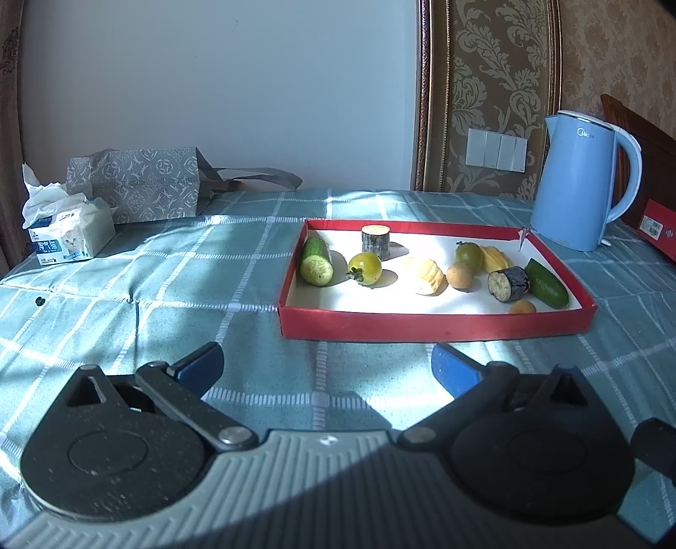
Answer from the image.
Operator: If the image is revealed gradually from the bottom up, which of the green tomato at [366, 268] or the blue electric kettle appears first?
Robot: the green tomato
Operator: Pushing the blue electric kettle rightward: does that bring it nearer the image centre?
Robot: no
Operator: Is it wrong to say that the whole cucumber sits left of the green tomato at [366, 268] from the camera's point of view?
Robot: yes
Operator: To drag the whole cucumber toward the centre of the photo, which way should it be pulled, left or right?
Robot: left
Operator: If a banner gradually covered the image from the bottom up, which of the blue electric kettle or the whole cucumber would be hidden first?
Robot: the whole cucumber
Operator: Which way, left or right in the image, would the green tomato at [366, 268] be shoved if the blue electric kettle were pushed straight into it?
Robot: left
